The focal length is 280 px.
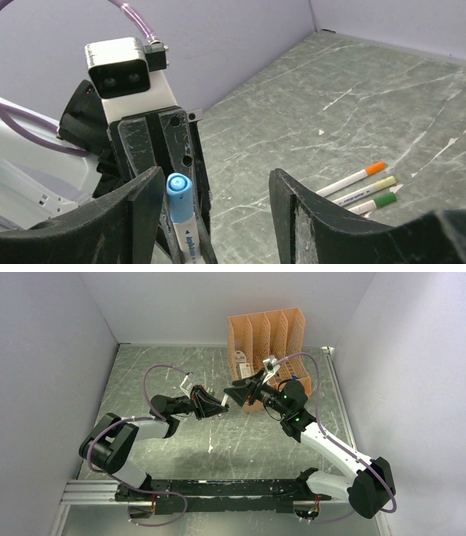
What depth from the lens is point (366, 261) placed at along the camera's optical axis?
0.05m

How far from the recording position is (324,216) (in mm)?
78

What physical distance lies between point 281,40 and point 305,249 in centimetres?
82.9

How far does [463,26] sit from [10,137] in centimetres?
73.1

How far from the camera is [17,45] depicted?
56.2 cm

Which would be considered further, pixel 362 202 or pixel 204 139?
pixel 204 139

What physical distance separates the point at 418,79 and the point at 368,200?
28.7 cm

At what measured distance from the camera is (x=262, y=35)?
2.632 feet

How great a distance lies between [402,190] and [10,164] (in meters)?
0.56

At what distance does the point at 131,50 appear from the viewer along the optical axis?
0.674ft

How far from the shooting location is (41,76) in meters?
0.60

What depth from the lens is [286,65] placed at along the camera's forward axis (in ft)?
2.59

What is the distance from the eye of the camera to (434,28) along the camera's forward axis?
57.5 centimetres

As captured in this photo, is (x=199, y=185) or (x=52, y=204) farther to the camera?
(x=52, y=204)

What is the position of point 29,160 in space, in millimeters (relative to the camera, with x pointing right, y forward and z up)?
(-230, 311, -32)

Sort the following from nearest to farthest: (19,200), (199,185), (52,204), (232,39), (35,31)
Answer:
(199,185) < (19,200) < (52,204) < (35,31) < (232,39)

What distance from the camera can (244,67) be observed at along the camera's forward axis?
2.692ft

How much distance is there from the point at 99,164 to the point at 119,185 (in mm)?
32

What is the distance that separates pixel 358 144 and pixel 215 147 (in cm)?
31.2

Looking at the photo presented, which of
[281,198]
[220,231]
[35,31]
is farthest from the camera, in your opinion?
[35,31]

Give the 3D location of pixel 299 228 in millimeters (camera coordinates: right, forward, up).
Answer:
(20, 83, -29)

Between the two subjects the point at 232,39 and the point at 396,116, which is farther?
the point at 232,39

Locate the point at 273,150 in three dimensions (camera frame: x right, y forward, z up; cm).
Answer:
(8.4, 58.3, -3.9)
